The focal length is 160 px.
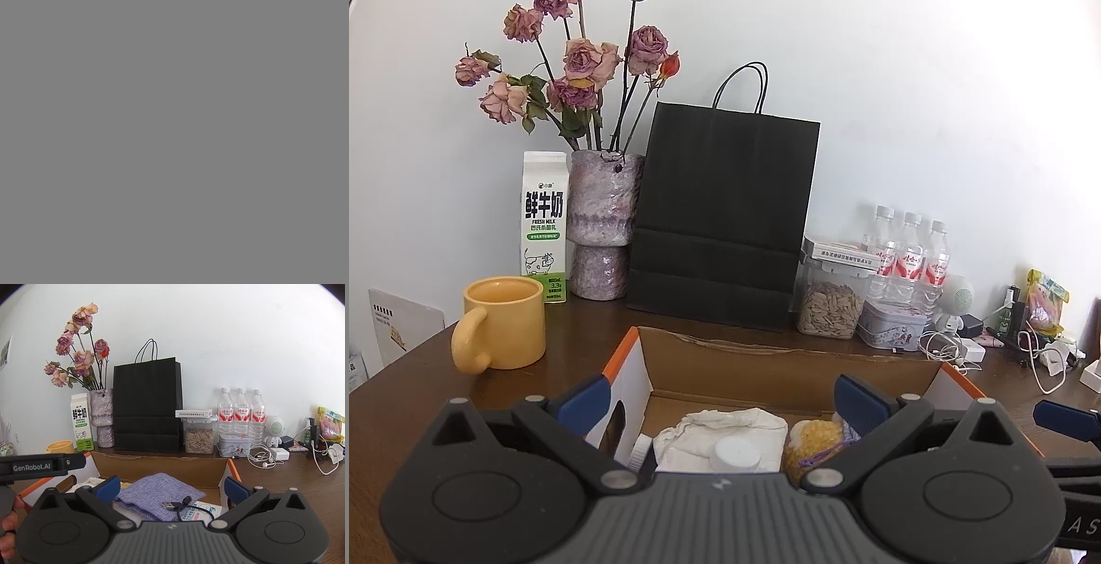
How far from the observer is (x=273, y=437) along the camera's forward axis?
0.518 metres

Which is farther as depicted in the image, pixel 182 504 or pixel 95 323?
pixel 95 323

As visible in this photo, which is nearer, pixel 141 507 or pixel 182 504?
pixel 141 507

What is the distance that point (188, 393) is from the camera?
0.597m

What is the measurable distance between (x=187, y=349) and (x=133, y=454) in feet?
1.470

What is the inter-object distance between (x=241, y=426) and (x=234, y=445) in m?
0.104

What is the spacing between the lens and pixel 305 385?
0.469m

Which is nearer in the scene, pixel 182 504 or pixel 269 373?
pixel 182 504

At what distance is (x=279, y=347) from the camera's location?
1.509ft

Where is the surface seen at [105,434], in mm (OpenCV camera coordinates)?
(-269, -19, 609)

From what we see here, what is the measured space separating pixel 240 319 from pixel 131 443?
26.10 inches

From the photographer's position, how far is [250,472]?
38.0 centimetres

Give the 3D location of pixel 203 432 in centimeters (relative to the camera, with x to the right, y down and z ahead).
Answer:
(9.7, -2.2, 50.8)

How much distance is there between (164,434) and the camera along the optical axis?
0.541 m

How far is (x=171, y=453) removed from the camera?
1.780 feet

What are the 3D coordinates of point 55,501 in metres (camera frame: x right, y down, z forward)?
(-0.063, 0.033, 0.064)

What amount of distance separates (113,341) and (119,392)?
0.289 m

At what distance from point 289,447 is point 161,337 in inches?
26.43

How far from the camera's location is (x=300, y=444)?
1.652 ft

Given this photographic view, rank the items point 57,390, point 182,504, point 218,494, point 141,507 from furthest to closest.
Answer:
point 57,390, point 218,494, point 182,504, point 141,507

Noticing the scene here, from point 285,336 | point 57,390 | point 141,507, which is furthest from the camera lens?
point 57,390

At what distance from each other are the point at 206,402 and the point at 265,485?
38.1 centimetres

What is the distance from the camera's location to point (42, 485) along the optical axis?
20.2cm
